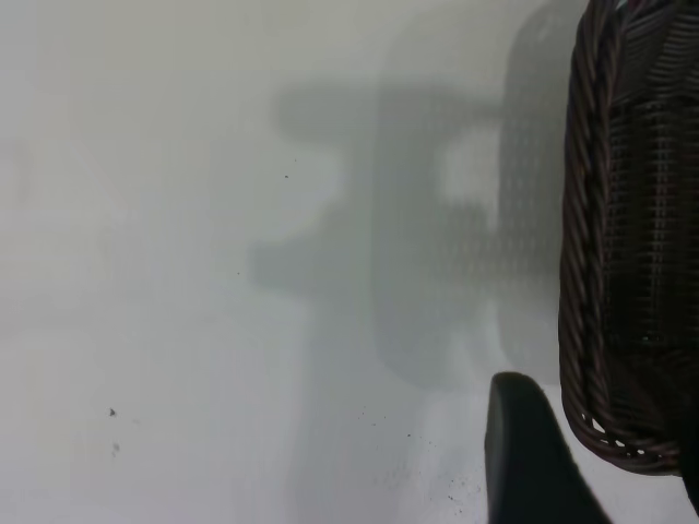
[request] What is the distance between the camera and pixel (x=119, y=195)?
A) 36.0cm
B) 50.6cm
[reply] A) 36.0cm
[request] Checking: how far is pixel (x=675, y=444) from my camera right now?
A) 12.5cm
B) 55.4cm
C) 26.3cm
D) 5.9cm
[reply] C) 26.3cm
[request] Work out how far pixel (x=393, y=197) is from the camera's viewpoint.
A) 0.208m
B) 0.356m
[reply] B) 0.356m
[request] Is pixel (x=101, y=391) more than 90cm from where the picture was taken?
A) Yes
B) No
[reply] B) No
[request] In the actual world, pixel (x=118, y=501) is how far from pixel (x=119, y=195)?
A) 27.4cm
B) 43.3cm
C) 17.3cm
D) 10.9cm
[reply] C) 17.3cm
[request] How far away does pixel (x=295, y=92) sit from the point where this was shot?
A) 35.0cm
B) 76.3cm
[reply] A) 35.0cm
